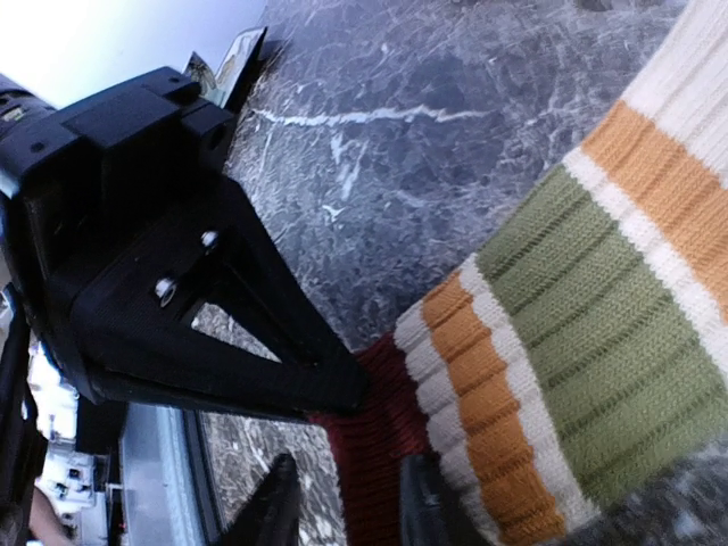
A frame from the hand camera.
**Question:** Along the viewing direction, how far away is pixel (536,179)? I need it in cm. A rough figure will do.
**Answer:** 9 centimeters.

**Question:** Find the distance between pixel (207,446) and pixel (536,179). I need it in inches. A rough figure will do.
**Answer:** 10 inches.

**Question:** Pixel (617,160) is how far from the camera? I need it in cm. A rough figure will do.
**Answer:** 7 centimeters.

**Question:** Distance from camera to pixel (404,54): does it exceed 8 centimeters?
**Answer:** Yes.

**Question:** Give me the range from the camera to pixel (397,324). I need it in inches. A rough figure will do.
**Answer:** 4 inches.

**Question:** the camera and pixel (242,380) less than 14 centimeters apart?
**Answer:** Yes.

